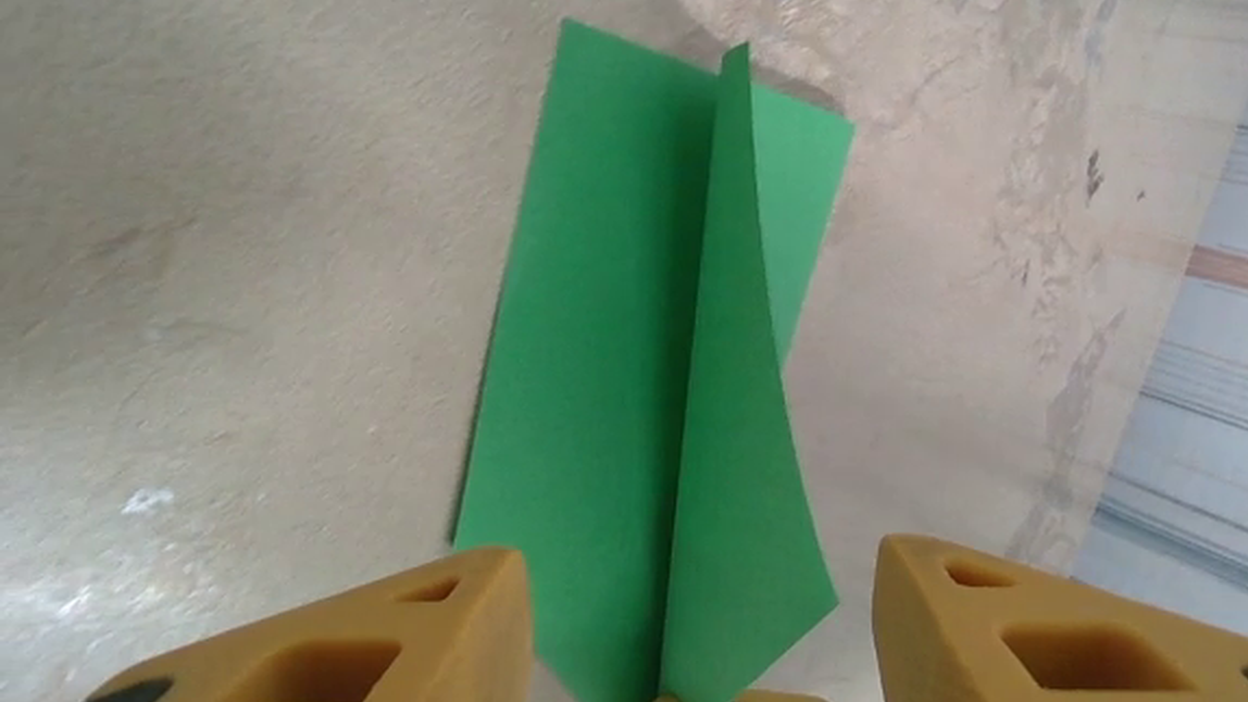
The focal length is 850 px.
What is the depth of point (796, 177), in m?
0.211
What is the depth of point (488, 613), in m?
0.078
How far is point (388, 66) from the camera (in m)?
0.123
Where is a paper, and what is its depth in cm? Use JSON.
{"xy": [631, 457], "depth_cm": 19.3}
